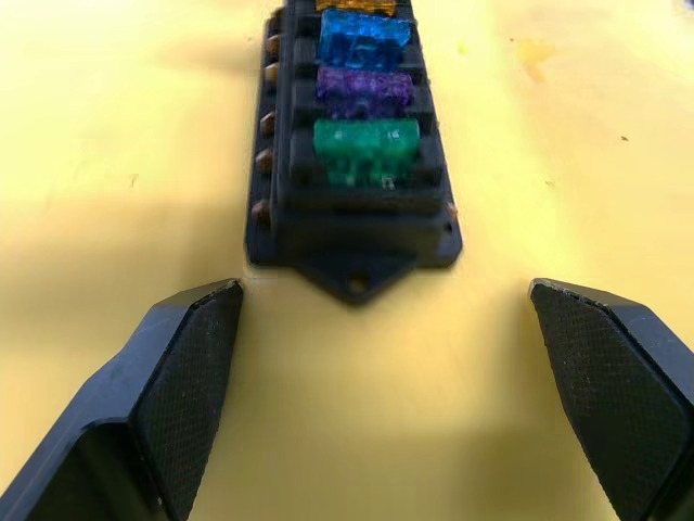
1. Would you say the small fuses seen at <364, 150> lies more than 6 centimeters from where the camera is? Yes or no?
yes
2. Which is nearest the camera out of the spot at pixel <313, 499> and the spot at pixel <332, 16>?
the spot at pixel <313, 499>
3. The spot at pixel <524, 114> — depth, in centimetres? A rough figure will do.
about 15 centimeters
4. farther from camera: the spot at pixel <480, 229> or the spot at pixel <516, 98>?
the spot at pixel <516, 98>
